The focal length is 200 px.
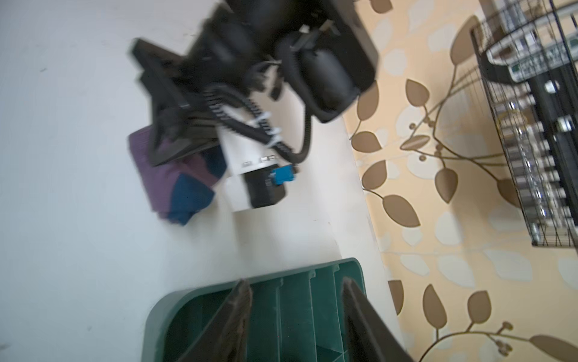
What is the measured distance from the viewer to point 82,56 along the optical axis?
8.58 inches

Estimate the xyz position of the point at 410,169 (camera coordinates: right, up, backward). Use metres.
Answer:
(0.331, 0.016, -0.578)

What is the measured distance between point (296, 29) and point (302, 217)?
12.02 inches

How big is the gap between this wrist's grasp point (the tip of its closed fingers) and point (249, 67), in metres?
0.154

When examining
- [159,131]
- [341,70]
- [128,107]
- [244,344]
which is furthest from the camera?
[128,107]

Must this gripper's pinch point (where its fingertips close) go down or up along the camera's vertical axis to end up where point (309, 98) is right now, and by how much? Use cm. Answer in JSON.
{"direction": "up", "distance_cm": 10.8}

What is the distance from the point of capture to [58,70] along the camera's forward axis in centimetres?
20.2

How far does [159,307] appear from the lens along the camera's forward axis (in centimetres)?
19.1

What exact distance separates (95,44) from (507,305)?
859 mm

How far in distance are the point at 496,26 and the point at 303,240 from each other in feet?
1.601

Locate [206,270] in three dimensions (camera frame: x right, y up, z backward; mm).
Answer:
(-109, -108, -249)

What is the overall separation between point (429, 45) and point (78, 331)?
30.94 inches

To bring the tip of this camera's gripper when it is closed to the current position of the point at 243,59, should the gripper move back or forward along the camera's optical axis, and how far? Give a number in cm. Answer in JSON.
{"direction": "forward", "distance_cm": 6.5}

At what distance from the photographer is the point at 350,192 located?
22.53 inches

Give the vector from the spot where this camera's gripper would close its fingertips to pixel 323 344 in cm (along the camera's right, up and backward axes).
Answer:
(4.5, -18.7, -21.2)

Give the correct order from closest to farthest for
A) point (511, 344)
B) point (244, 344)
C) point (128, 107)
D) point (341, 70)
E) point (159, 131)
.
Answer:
point (244, 344) → point (341, 70) → point (159, 131) → point (128, 107) → point (511, 344)

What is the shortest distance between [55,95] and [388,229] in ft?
2.319

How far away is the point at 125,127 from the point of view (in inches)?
9.02

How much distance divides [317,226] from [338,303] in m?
0.136

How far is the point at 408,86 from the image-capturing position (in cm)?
57.1

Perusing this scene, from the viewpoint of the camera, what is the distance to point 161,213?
0.230m

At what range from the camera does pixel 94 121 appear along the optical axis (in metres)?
0.211

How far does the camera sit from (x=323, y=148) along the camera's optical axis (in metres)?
0.526

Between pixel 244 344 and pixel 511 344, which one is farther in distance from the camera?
pixel 511 344

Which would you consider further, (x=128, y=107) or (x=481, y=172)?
(x=481, y=172)

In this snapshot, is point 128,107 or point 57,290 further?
point 128,107

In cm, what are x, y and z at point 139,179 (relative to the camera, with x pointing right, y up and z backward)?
(-17.3, -0.4, -22.6)
